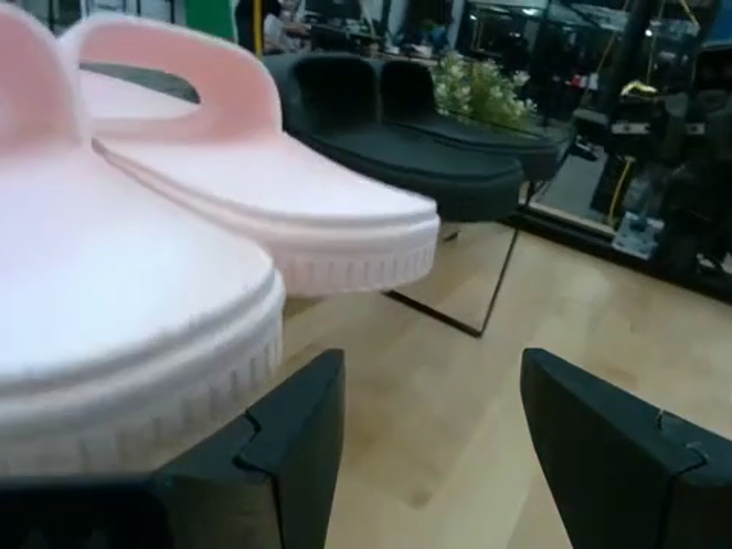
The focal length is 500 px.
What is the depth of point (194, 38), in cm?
21.1
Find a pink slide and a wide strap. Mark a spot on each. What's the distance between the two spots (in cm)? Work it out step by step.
Pink slide: at (345, 229), depth ≈ 14.4 cm
Wide strap: at (115, 38), depth ≈ 18.7 cm
Difference across the image ≈ 12.0 cm
Depth difference = 18.7 − 14.4 = 4.3 cm
Straight-line distance = √(difference across the image² + depth difference²) = √(12.0² + 4.3²) = 12.7 cm
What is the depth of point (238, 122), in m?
0.236
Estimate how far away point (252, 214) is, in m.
0.145
